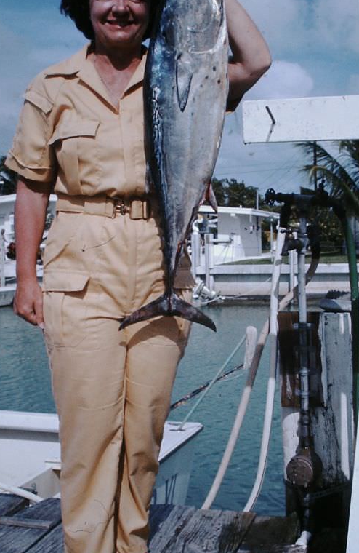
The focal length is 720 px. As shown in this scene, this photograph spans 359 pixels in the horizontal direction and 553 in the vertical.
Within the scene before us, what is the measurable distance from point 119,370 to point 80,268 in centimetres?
36

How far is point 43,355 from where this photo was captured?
16690 millimetres

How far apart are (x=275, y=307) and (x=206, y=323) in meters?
1.02

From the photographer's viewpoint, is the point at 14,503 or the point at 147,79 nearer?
the point at 147,79

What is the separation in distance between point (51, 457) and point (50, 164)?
3.27 metres

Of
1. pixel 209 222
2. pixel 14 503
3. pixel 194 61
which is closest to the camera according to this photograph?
pixel 194 61

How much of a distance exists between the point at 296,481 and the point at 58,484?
2.16 metres

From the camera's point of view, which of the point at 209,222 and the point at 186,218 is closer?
the point at 186,218

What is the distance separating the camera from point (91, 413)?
232 cm

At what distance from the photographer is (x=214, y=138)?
222 centimetres

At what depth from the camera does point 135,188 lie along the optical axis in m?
2.33

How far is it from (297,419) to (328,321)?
1.58 feet

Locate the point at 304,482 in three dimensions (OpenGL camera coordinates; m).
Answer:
(0.55, -0.90, -3.10)

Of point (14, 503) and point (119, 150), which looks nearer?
point (119, 150)

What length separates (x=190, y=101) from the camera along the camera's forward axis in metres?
2.15

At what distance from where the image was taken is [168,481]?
522 cm

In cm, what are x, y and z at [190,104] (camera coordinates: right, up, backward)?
(3, 51, -216)

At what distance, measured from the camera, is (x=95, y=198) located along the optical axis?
235 cm

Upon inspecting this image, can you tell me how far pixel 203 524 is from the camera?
9.94 feet

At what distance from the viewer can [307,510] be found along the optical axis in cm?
304

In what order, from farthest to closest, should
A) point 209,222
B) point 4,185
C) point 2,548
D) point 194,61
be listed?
point 4,185
point 209,222
point 2,548
point 194,61

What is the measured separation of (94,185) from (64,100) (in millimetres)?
293

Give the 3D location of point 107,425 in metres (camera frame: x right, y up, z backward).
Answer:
(-0.24, -0.49, -2.34)
